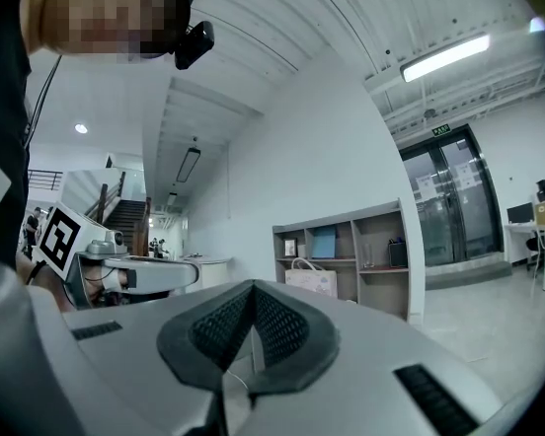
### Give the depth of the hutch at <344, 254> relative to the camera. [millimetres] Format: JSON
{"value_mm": 905}

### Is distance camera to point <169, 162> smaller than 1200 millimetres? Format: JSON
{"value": false}

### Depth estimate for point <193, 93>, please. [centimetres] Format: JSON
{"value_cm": 124.0}

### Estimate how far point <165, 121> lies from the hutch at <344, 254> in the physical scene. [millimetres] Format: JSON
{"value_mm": 2552}

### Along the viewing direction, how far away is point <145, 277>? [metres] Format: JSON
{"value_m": 0.114}

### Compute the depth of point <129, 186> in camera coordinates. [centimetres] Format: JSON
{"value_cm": 352.6}

